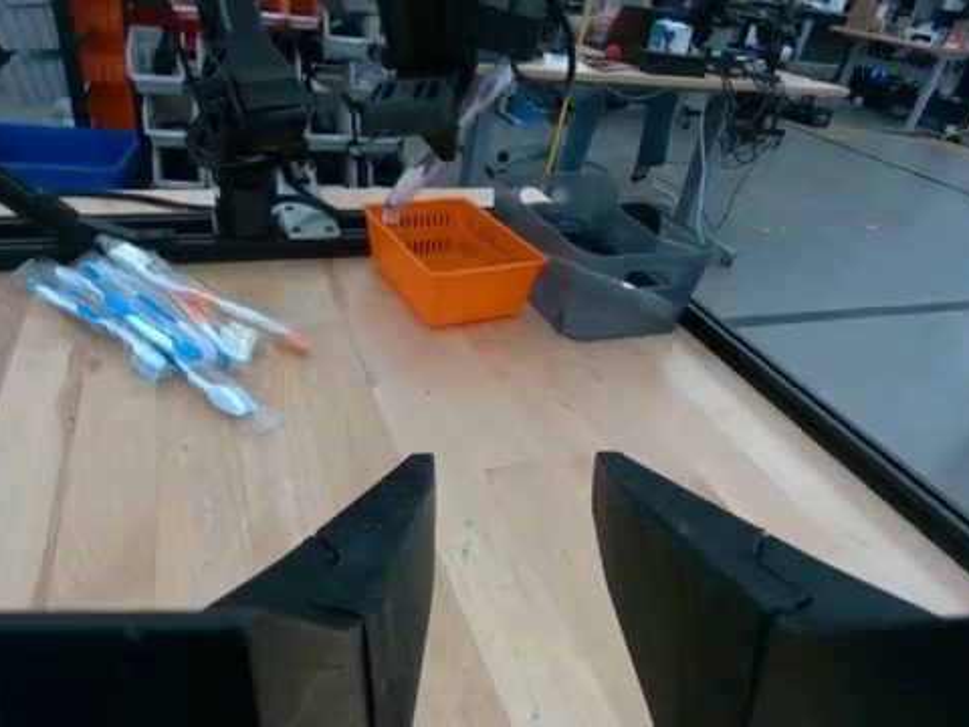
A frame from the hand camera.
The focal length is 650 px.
I need the approach-axis distance from the fingertips to the orange bin located at (x=483, y=273). Roughly is fine. Write numbers in words.
Sixteen inches.
